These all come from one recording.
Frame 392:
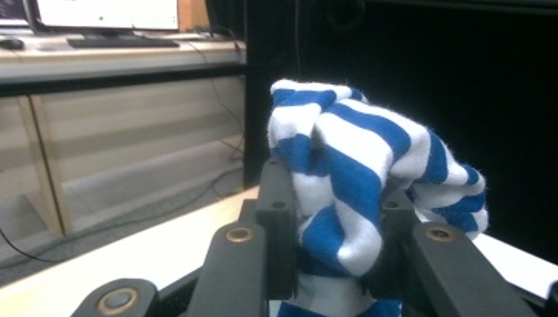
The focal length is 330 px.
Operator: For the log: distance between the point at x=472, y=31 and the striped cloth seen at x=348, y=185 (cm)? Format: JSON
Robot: {"result_cm": 117.0}
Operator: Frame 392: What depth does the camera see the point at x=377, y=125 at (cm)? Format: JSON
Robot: {"result_cm": 8.6}
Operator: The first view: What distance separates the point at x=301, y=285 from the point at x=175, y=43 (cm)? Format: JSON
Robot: {"result_cm": 166.6}
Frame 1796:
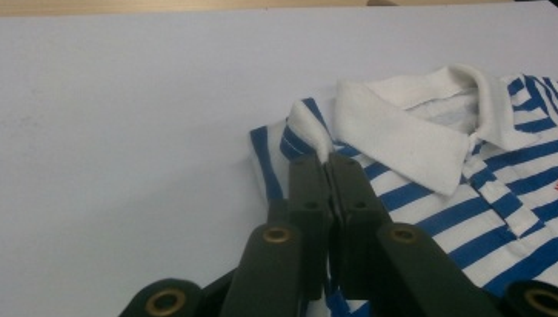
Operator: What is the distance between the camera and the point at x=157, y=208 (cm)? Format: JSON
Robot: {"result_cm": 13.4}
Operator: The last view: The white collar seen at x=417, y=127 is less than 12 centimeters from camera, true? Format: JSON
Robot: {"result": false}
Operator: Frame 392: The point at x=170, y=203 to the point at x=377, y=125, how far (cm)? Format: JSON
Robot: {"result_cm": 172.5}
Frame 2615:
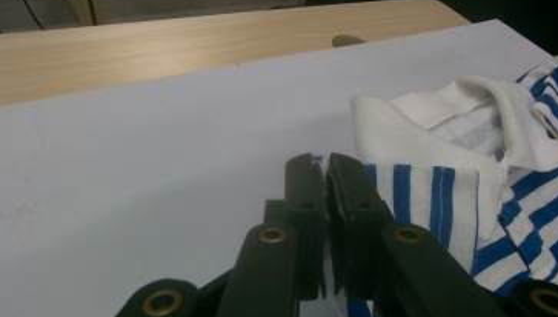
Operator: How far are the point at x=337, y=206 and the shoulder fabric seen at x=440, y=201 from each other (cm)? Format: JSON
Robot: {"result_cm": 7.1}
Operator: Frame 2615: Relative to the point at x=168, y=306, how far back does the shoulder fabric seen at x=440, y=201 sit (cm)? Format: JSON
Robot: {"result_cm": 7.5}
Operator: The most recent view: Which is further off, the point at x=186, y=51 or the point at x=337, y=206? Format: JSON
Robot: {"result": "point at x=186, y=51"}
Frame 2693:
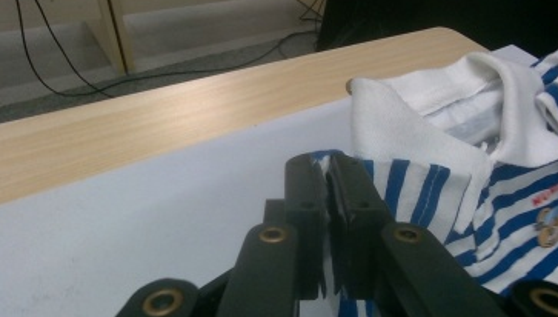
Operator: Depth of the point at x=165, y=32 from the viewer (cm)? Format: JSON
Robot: {"result_cm": 158.6}
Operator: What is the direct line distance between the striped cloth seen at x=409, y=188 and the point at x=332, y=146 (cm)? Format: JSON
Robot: {"result_cm": 12.9}
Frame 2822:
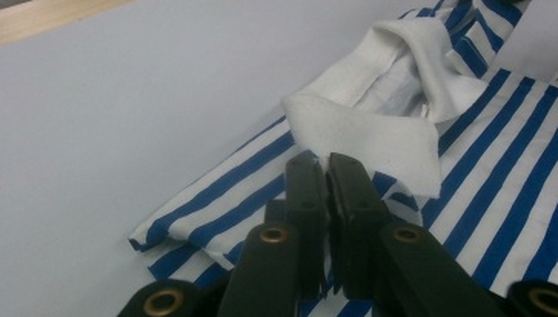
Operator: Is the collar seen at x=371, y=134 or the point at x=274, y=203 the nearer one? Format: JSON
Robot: {"result": "point at x=274, y=203"}
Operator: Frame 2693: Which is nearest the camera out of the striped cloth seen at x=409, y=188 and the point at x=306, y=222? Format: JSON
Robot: {"result": "point at x=306, y=222"}
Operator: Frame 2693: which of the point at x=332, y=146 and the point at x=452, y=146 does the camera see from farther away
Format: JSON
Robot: {"result": "point at x=332, y=146"}
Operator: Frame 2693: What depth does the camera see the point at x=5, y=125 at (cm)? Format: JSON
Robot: {"result_cm": 26.6}
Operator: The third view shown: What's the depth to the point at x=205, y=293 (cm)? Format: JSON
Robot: {"result_cm": 6.4}
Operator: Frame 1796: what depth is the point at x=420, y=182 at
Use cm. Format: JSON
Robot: {"result_cm": 16.4}
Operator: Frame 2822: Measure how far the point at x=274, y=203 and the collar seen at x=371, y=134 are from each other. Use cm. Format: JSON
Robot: {"result_cm": 7.5}
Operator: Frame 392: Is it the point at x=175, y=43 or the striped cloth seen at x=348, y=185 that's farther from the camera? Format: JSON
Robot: {"result": "point at x=175, y=43"}
